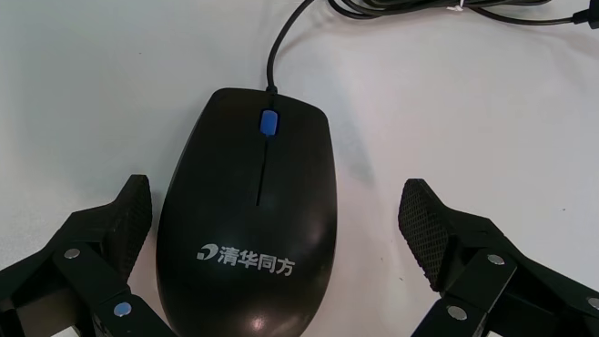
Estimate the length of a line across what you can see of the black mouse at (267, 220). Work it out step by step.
Physical size ≈ 6.3 cm
Edges: (160, 220), (336, 220)
Apparent size = 336 - 160 = 176 px
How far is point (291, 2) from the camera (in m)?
0.23
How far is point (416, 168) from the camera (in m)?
0.20
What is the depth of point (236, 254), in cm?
12.8
